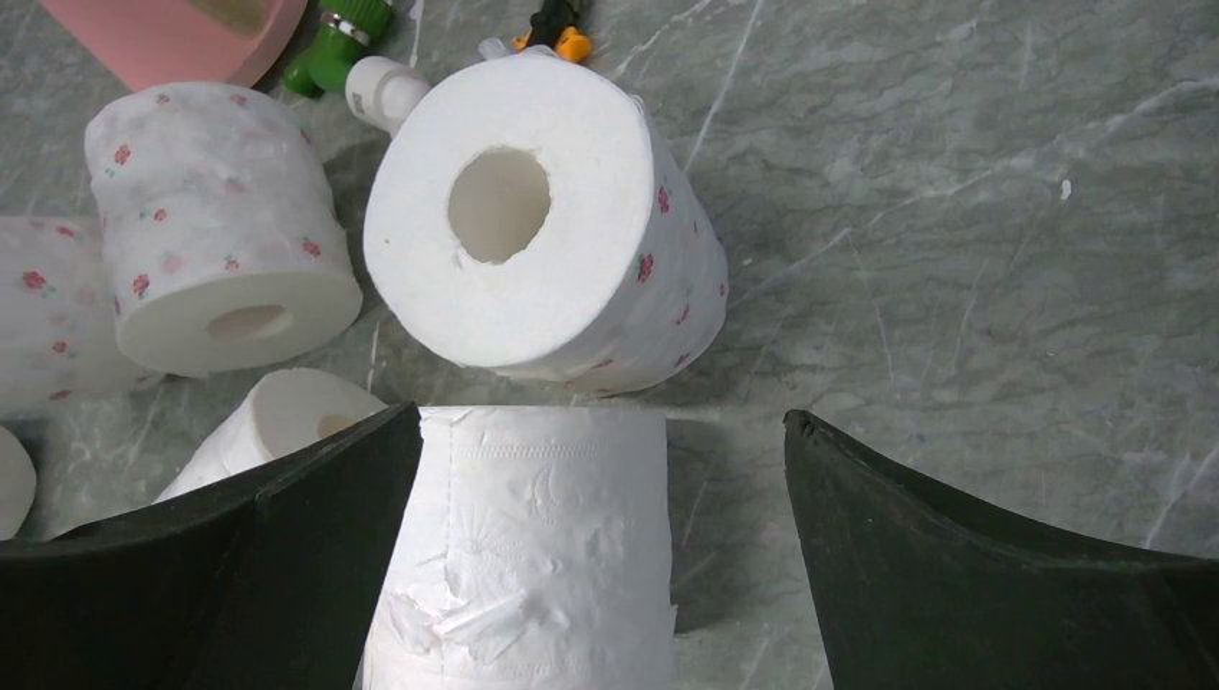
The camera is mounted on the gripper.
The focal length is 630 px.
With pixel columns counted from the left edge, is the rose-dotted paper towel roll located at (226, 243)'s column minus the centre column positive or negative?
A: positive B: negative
B
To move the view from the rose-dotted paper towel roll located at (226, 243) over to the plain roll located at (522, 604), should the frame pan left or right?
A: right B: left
A
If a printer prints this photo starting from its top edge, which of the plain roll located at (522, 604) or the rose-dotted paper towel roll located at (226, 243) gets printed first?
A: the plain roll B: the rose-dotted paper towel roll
B
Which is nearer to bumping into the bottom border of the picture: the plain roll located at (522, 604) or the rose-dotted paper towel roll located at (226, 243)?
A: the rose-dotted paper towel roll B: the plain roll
B
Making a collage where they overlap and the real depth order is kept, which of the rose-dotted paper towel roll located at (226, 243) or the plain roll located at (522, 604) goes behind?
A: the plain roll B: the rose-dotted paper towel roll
B
